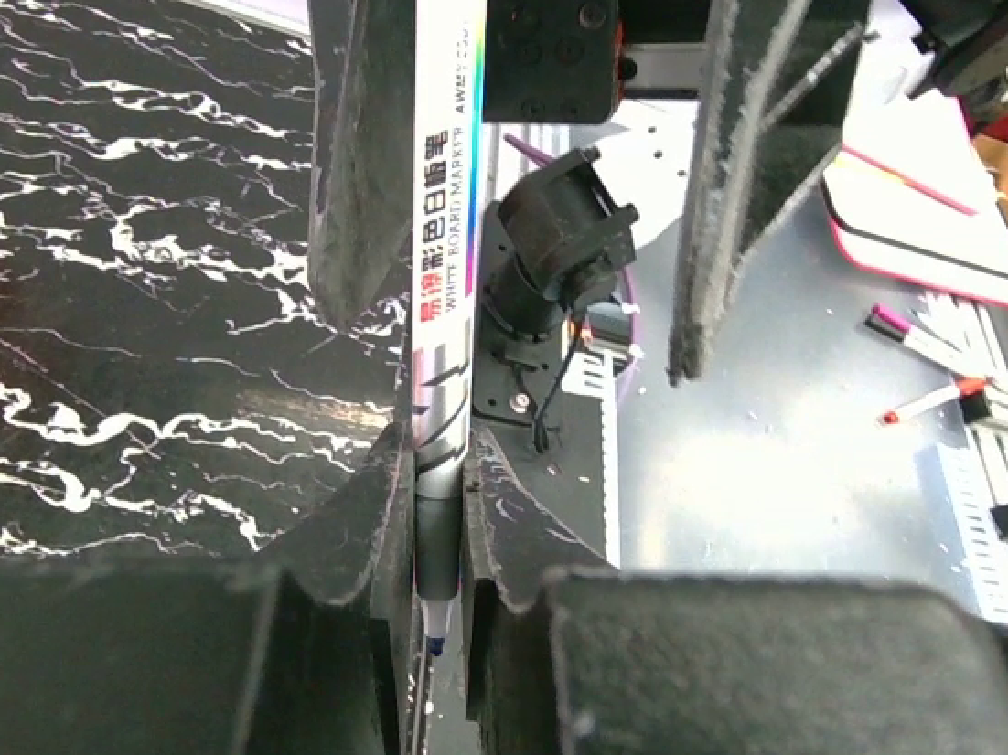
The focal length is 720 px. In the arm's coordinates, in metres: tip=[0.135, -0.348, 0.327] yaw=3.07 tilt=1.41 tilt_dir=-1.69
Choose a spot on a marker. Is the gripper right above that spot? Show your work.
Marker: pixel (436, 463)
Spot straight below the gripper: (278, 650)
Offset right in the image ≈ -0.006 m (measured parallel to the ground, though from here the point appears right of the landing spot)
Offset up in the image ≈ -0.013 m (measured parallel to the ground, though from here the point appears above the landing spot)
Image right, in the arm's axes = (cos(yaw), sin(yaw)) = (cos(3.07), sin(3.07)) = (-0.997, 0.072)
Image up, in the arm's axes = (-sin(yaw), cos(yaw)) = (-0.072, -0.997)
Move = offset right * image right + offset up * image up = -0.006 * (-0.997, 0.072) + (-0.013) * (-0.072, -0.997) = (0.007, 0.013) m
Target = tip + move = (0.135, -0.348) + (0.007, 0.013) = (0.142, -0.335) m
Distance to move = sqrt(0.007^2 + 0.013^2) = 0.015 m
Lined up (within 0.02 m)? 0.015 < 0.02, so yes
